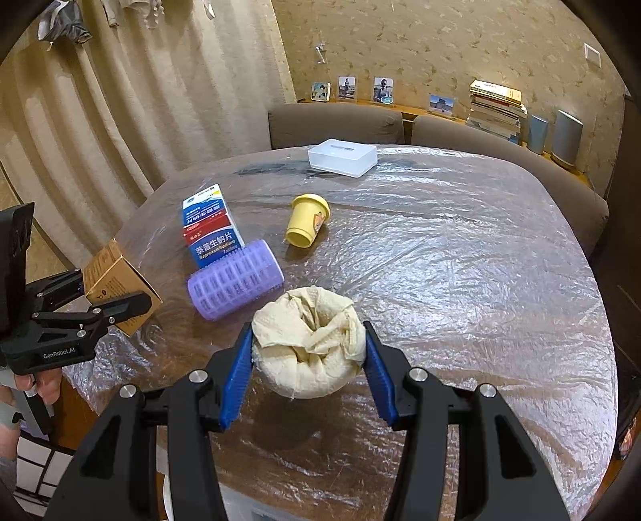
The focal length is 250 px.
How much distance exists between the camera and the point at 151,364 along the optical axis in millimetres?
173

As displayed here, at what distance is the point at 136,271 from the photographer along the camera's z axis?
0.499ft

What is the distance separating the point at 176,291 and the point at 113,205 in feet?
3.835

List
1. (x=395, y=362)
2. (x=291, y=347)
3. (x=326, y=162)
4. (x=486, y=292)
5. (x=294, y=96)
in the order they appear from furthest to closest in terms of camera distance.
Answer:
(x=294, y=96)
(x=326, y=162)
(x=486, y=292)
(x=291, y=347)
(x=395, y=362)

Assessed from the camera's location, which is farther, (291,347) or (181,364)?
(181,364)

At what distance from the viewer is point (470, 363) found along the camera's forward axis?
131 millimetres

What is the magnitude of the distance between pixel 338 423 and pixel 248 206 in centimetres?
25.7

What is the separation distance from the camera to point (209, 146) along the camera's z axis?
120.1 cm

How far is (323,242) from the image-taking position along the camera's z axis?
0.746 ft

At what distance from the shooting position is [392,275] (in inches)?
7.45

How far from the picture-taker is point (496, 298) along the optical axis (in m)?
0.154

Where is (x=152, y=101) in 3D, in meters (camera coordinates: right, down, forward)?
(-0.794, -0.837, 0.820)

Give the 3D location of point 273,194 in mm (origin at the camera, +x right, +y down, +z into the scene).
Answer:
(-47, -94, 300)

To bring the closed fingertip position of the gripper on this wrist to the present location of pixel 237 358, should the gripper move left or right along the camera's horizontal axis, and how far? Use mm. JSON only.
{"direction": "left", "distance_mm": 30}

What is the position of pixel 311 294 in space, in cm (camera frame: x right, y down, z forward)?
(0.0, 1.3, 12.6)

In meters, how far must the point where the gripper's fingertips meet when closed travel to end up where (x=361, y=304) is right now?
0.062

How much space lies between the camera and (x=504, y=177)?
9.86 inches

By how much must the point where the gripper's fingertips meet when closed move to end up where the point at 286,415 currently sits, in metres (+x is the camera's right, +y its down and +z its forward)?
(-0.017, 0.055, 0.006)

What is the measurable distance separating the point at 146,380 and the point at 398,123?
3.877 feet

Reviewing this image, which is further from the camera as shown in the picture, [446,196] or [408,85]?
[408,85]

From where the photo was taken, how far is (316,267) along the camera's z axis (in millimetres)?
209

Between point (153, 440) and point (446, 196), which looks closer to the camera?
point (153, 440)

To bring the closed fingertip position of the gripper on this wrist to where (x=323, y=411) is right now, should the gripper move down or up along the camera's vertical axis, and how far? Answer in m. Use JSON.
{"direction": "down", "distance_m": 0.051}

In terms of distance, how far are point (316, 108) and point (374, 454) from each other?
1416 millimetres

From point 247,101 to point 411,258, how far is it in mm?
1492

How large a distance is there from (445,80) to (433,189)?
1.057m

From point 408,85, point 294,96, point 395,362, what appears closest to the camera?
point 395,362
